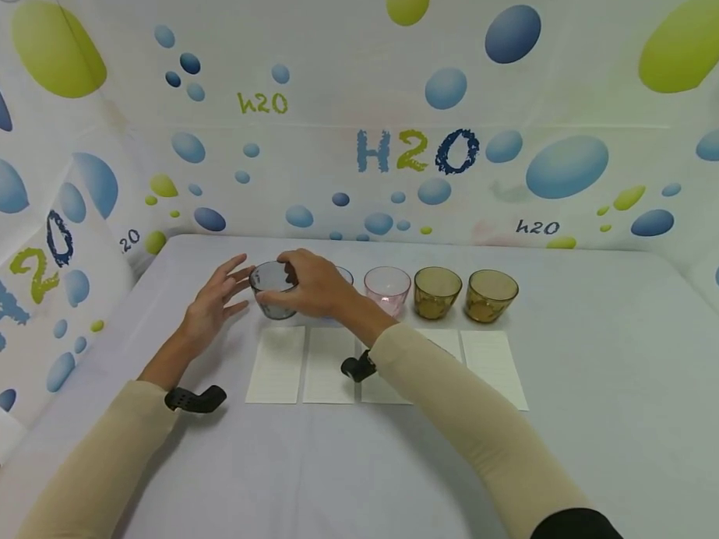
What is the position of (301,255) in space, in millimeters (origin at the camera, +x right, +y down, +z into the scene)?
(-79, -22, 508)

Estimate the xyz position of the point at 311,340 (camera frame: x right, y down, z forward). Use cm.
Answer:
(-7.5, 12.3, 57.6)

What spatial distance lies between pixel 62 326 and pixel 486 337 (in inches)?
23.80

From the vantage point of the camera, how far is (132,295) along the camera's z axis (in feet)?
2.081

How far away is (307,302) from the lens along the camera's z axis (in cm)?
47.0

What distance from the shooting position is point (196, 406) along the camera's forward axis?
0.437 m

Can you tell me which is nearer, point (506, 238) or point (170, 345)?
point (170, 345)

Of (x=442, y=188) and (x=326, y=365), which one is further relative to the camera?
(x=442, y=188)

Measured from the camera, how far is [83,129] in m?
0.553

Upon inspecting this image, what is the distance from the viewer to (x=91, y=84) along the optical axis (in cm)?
57.3

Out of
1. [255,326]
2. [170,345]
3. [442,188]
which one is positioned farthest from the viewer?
[442,188]

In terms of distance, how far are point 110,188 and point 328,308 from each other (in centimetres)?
48.7

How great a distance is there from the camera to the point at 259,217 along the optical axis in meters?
0.743

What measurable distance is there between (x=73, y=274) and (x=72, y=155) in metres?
0.193

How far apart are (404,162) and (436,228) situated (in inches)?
6.95

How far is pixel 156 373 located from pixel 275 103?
46.2cm

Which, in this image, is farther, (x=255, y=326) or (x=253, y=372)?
(x=255, y=326)

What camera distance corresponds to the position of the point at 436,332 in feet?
1.979

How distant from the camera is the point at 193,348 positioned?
1.504ft

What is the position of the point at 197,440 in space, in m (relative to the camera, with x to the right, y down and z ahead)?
(-0.201, 0.234, 0.452)

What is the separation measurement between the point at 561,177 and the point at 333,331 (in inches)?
19.39

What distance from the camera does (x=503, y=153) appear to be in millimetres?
630

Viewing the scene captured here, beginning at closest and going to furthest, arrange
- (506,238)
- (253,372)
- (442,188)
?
1. (253,372)
2. (442,188)
3. (506,238)
